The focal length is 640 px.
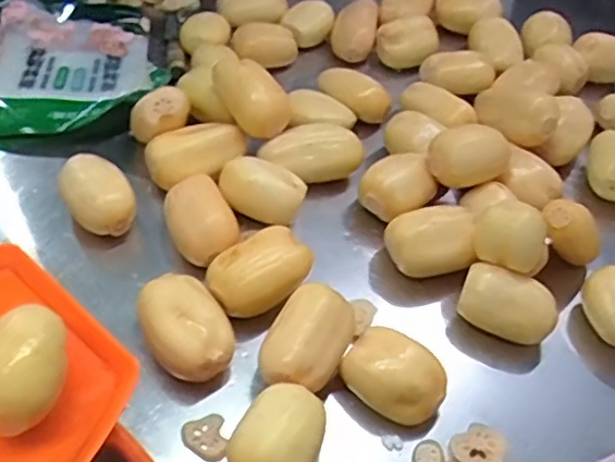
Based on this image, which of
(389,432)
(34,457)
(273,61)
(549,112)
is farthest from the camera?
(273,61)

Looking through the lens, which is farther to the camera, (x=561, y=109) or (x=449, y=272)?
(x=561, y=109)

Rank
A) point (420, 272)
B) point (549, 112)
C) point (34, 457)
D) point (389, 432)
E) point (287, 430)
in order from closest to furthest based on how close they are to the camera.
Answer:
point (34, 457) → point (287, 430) → point (389, 432) → point (420, 272) → point (549, 112)

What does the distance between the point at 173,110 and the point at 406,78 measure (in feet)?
1.24

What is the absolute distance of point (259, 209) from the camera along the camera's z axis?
0.75 metres

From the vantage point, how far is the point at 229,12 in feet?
3.32

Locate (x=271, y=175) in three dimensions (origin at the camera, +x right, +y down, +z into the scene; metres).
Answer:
(-0.042, -0.063, 0.739)

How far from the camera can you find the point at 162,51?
935 mm

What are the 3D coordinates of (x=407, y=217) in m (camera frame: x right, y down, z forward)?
(0.112, -0.015, 0.723)

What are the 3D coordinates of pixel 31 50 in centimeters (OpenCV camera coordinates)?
(-39.2, -25.6, 90.2)

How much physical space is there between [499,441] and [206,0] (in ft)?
2.77

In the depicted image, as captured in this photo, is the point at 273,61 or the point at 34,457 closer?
the point at 34,457

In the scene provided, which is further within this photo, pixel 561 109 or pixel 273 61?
pixel 273 61

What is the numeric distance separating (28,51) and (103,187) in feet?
1.09

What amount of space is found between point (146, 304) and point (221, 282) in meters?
0.08

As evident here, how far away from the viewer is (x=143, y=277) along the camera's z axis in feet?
2.42

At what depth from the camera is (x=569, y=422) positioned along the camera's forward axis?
26.08 inches

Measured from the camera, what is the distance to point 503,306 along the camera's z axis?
27.06 inches

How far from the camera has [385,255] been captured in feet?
2.45

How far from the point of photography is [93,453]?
0.47 meters

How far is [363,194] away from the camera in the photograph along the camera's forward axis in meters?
0.77

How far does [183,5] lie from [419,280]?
0.61m

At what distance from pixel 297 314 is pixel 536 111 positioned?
0.43 meters
